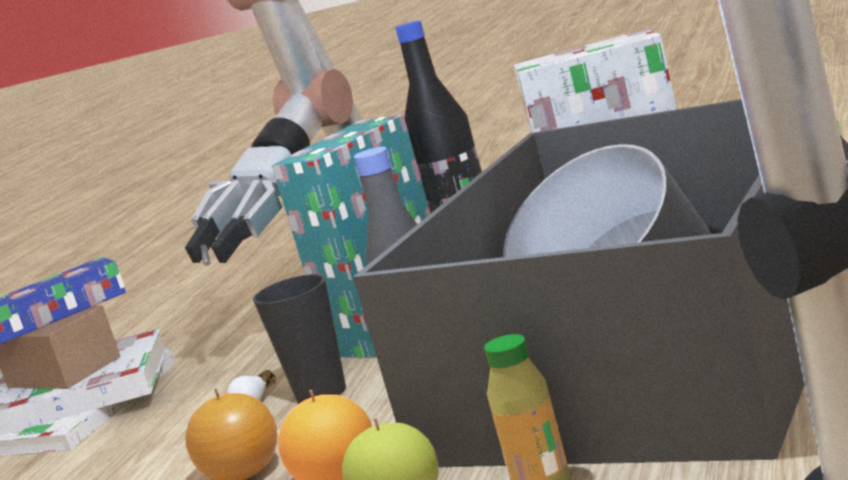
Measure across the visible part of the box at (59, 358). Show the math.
True size ≈ 6.8 cm
Opposite edges: (46, 326), (71, 386)
Size in the image = √((71 − 46)² + (386 − 326)²) = 65 px
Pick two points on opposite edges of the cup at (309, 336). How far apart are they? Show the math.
True size ≈ 6.1 cm
Opposite edges: (272, 345), (334, 331)
Size in the image = √((334 − 272)² + (345 − 331)²) = 64 px
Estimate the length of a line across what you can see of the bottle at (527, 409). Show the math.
True size ≈ 4.3 cm
Opposite edges: (494, 419), (551, 403)
Size in the image = √((551 − 494)² + (419 − 403)²) = 59 px
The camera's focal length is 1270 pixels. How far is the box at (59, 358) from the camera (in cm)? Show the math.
Depth = focal length × true size ÷ size in the image = 1270 × 6.8 ÷ 65 = 132.9 cm
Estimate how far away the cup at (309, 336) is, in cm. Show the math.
Depth = focal length × true size ÷ size in the image = 1270 × 6.1 ÷ 64 = 121.0 cm
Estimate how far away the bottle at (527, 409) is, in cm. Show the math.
Depth = focal length × true size ÷ size in the image = 1270 × 4.3 ÷ 59 = 92.6 cm
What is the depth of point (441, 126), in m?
1.40
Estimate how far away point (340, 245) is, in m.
1.28
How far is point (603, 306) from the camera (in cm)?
91.4
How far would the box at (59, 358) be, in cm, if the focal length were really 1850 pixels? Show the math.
Depth = focal length × true size ÷ size in the image = 1850 × 6.8 ÷ 65 = 193.5 cm
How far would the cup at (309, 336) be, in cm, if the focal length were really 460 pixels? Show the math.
Depth = focal length × true size ÷ size in the image = 460 × 6.1 ÷ 64 = 43.8 cm
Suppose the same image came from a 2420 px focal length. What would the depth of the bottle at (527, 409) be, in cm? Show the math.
Depth = focal length × true size ÷ size in the image = 2420 × 4.3 ÷ 59 = 176.4 cm
